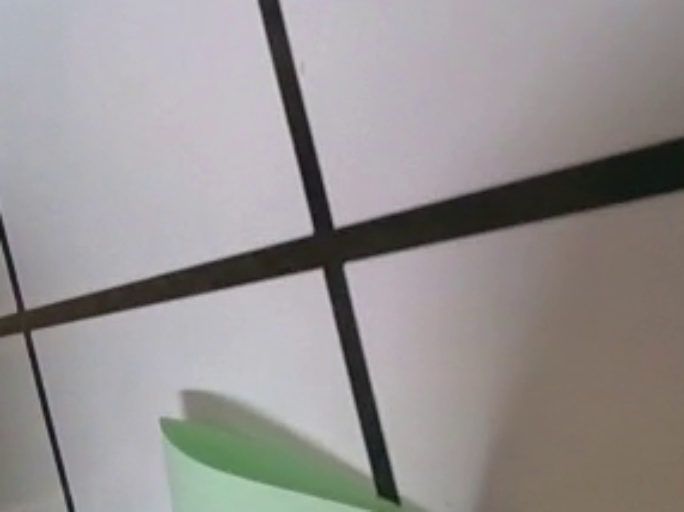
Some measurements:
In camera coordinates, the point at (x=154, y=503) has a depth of 0.155 m.
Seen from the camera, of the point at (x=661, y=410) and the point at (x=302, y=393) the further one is the point at (x=302, y=393).
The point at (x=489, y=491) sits 0.093 m from the camera.
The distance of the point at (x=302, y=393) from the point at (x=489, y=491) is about 0.030 m.
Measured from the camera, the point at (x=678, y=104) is 0.068 m away.
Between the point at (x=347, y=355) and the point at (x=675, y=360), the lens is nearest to the point at (x=675, y=360).
